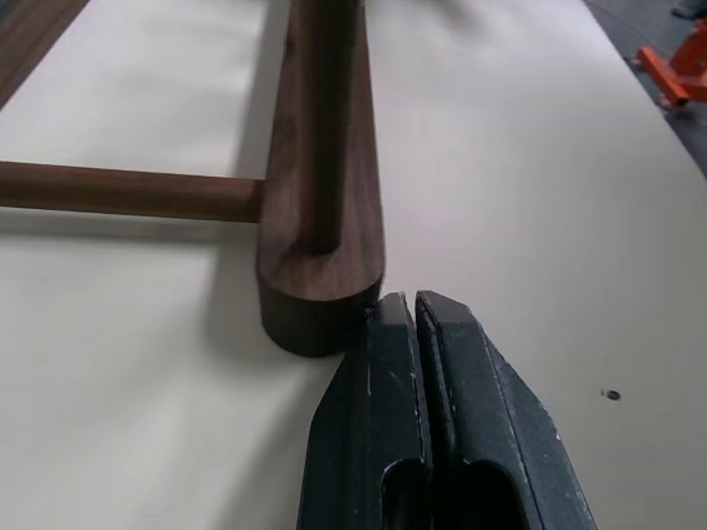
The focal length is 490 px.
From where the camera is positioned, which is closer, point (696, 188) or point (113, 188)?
point (113, 188)

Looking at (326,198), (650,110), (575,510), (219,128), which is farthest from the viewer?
(650,110)

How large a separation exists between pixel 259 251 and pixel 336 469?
41mm

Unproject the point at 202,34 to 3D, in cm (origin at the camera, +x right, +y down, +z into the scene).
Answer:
(-5.2, -8.0, 16.9)

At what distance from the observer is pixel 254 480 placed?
0.082 metres

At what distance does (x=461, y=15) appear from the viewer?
0.719 feet

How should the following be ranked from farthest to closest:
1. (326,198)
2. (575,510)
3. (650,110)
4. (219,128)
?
(650,110) → (219,128) → (326,198) → (575,510)

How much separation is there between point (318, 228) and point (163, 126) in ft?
0.252

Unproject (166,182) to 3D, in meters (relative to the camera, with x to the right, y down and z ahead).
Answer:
(-0.040, -0.018, 0.105)

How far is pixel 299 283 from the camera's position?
0.084 m

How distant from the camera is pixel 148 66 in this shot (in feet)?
0.508

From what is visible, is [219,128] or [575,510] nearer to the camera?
[575,510]

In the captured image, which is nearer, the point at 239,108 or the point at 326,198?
the point at 326,198

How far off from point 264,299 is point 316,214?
0.020m

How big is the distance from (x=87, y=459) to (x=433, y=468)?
0.190 feet

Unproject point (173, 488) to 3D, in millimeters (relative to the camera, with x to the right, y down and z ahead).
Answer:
(-29, 37, 80)

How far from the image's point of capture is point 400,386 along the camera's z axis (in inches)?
2.65

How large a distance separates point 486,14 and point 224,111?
0.146m

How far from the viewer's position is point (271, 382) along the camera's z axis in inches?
3.69

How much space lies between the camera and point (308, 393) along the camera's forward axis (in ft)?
0.306

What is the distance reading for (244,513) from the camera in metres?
0.078

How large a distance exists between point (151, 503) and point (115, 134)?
9.7 cm

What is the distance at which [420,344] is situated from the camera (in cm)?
7.9
